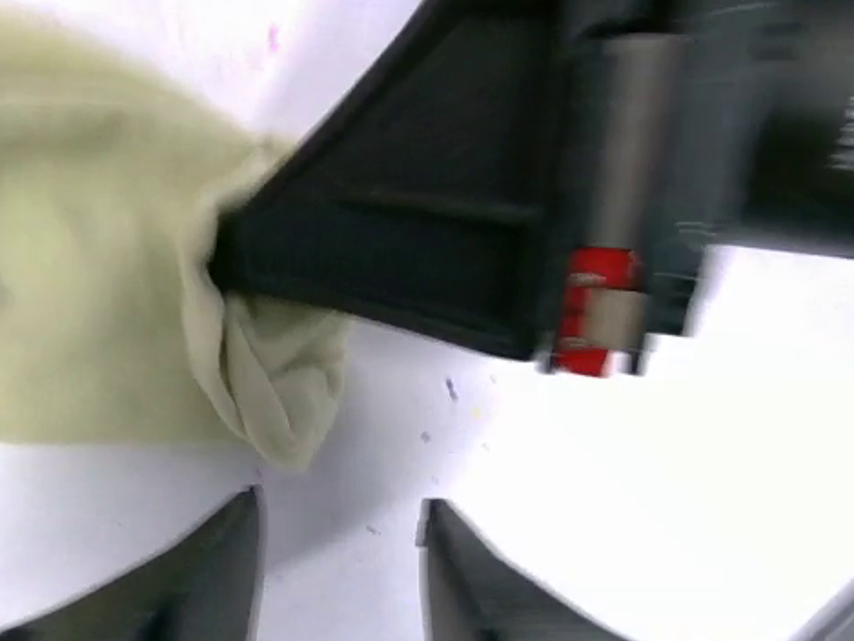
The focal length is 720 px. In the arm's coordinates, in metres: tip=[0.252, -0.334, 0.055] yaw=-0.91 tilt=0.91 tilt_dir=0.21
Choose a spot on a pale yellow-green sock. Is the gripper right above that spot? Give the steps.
Pale yellow-green sock: at (19, 190)
Spot straight below the gripper: (267, 480)
Gap right in the picture: about -0.057 m
Gap up in the picture: about 0.068 m
Picture right, in the arm's axes = (cos(yaw), sin(yaw)) = (cos(-0.91), sin(-0.91)) = (0.614, -0.790)
Picture up, in the arm's axes = (-sin(yaw), cos(yaw)) = (0.790, 0.614)
Move = gap right * picture right + gap up * picture up = -0.057 * (0.614, -0.790) + 0.068 * (0.790, 0.614) = (0.019, 0.087) m
New position = tip + move = (0.252, -0.334) + (0.019, 0.087) = (0.271, -0.247) m
Distance to move = sqrt(0.019^2 + 0.087^2) = 0.089 m
Lined up (within 0.02 m)? 0.089 >= 0.02, so no
